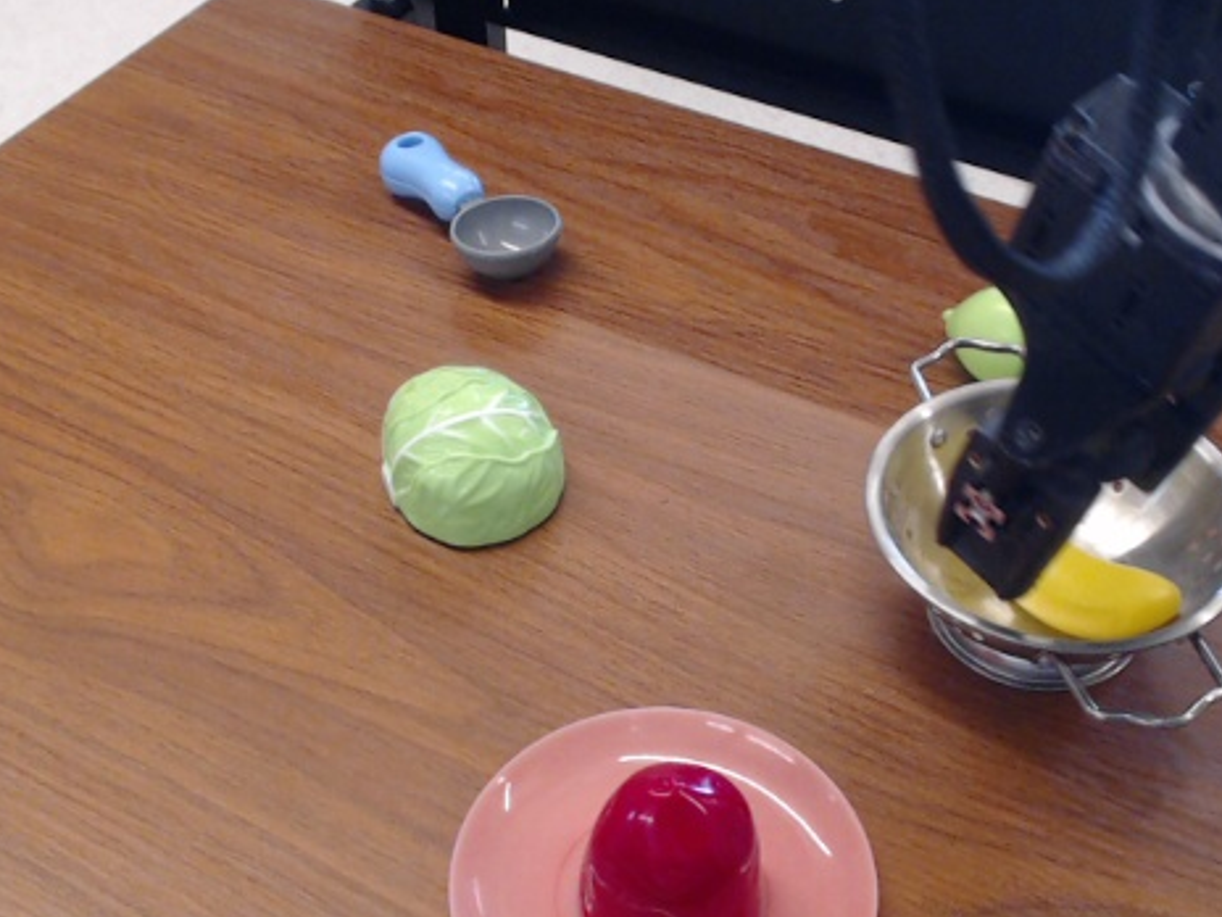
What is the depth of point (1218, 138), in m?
0.297
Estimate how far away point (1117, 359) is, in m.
0.337
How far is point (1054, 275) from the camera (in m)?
0.338
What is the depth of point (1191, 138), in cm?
30.3
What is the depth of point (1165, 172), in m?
0.308
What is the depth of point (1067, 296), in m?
0.338
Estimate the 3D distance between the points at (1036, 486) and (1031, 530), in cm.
1.3
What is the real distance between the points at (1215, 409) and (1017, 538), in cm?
6.7
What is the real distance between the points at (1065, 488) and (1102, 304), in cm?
3.9
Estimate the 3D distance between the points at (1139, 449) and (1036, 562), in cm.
6.8
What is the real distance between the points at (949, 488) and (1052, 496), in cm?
2.9
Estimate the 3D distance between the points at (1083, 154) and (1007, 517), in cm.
7.6
